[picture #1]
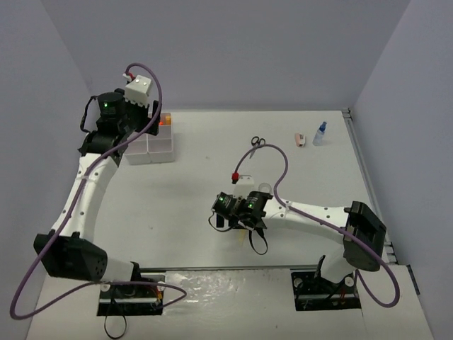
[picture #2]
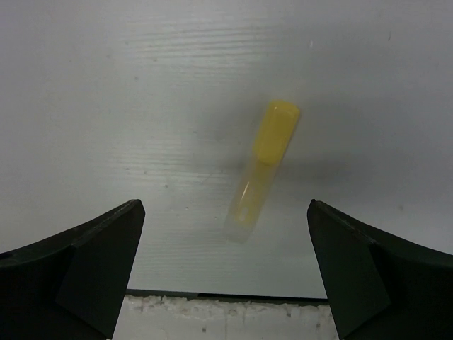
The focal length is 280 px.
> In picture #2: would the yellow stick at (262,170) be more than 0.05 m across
No
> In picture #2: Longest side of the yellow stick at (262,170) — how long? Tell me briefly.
That's around 0.124 m.
